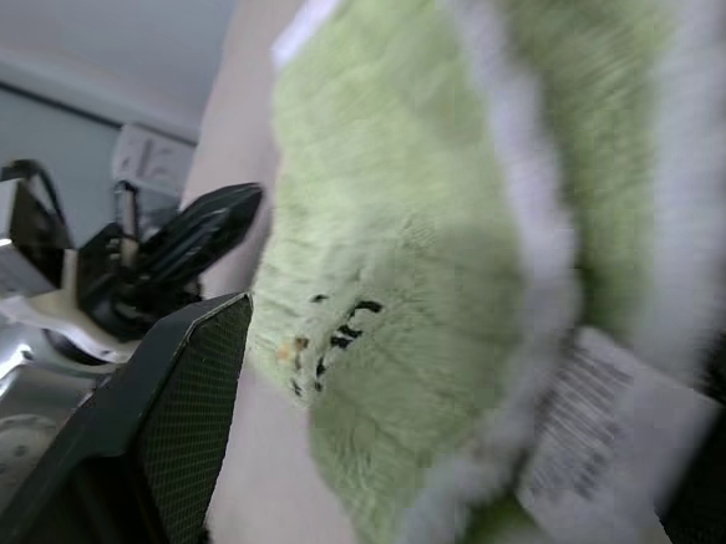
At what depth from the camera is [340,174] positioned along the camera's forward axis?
14.2 cm

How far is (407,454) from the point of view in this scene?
85 millimetres

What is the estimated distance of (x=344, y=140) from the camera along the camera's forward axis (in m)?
0.138

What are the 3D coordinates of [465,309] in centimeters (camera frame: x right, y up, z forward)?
(1.9, -0.7, 9.3)

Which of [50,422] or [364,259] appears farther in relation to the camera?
[50,422]

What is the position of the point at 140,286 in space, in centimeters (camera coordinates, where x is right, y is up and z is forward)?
(-10.4, -0.7, 23.0)

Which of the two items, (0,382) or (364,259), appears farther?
(0,382)

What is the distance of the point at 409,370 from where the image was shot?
10.0cm

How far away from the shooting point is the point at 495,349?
0.261 ft

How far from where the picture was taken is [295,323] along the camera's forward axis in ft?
0.449

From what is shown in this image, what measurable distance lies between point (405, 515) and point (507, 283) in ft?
0.139

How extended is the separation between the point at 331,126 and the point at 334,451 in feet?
0.290

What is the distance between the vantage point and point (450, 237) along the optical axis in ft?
0.334

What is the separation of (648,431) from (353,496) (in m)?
0.056

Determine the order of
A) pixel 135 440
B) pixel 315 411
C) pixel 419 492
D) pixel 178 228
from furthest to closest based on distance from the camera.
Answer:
pixel 178 228, pixel 315 411, pixel 419 492, pixel 135 440

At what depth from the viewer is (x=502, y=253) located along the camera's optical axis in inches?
3.41

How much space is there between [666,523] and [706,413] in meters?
0.016

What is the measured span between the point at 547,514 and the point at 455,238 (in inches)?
2.07

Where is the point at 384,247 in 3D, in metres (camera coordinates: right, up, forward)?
(0.005, 0.006, 0.115)

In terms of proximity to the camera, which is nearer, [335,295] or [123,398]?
[123,398]

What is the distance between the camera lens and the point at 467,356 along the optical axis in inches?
3.42

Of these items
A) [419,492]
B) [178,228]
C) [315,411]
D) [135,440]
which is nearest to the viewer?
[135,440]

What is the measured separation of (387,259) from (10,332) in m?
0.244
